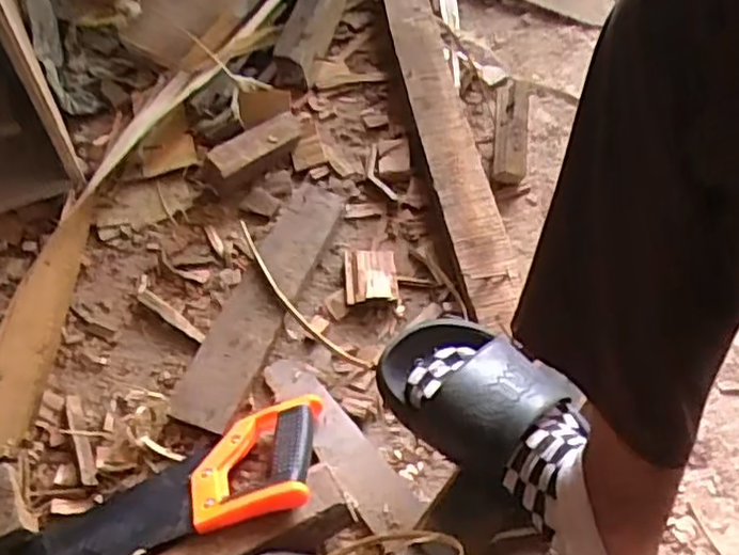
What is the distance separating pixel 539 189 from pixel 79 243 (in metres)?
0.560

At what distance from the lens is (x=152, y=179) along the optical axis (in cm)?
92.0

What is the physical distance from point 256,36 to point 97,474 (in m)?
0.609

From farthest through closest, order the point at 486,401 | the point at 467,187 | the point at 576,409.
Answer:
1. the point at 467,187
2. the point at 576,409
3. the point at 486,401

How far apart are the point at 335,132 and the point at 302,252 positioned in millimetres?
223

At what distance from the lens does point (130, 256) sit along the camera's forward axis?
860 millimetres

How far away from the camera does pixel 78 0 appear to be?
1.036 metres

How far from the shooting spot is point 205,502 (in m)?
0.647

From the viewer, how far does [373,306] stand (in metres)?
0.816

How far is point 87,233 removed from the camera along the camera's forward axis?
2.841 feet

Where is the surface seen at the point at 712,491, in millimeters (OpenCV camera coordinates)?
(333, 208, 718)

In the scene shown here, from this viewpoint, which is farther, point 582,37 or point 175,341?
point 582,37

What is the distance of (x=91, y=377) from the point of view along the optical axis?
771 millimetres

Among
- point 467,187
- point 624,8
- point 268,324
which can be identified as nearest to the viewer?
point 624,8

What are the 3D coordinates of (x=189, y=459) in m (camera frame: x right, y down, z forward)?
(-0.174, 0.176, 0.715)

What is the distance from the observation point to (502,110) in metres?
0.939

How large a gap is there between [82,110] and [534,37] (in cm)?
64.6

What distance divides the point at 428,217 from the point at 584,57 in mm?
406

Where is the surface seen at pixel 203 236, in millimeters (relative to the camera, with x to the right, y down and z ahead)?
(-197, -49, 878)

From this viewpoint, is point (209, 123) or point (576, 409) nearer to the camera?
point (576, 409)

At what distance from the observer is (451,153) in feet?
2.962

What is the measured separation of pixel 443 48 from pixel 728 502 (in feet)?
2.217

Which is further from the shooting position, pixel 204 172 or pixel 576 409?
pixel 204 172
